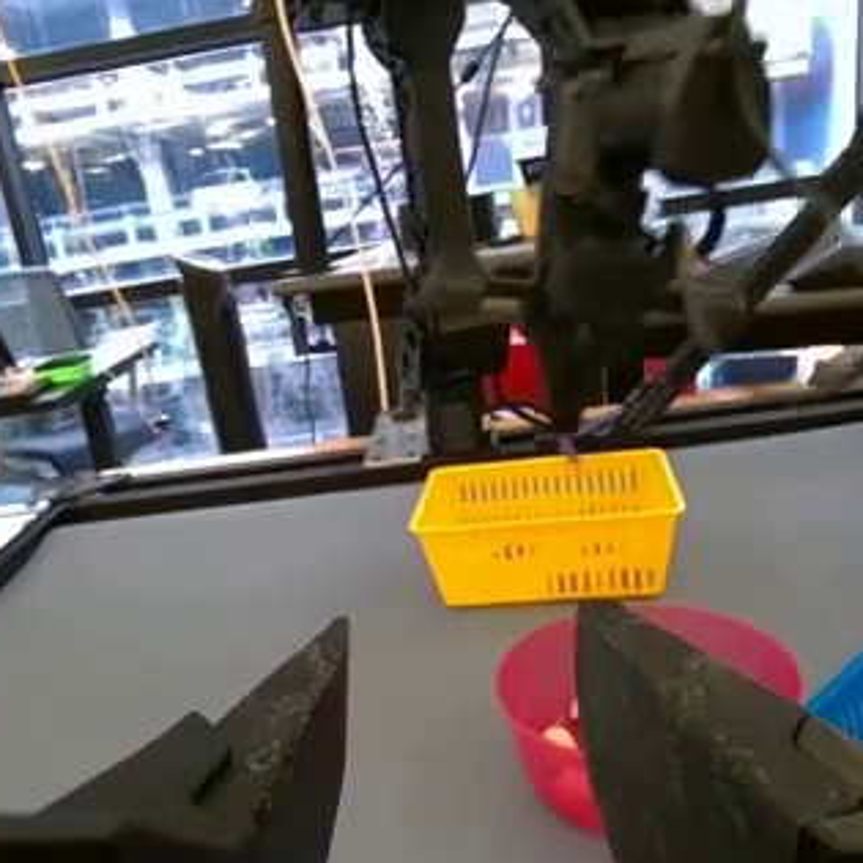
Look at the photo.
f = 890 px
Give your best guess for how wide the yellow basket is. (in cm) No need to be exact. 14
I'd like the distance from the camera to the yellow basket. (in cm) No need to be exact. 50
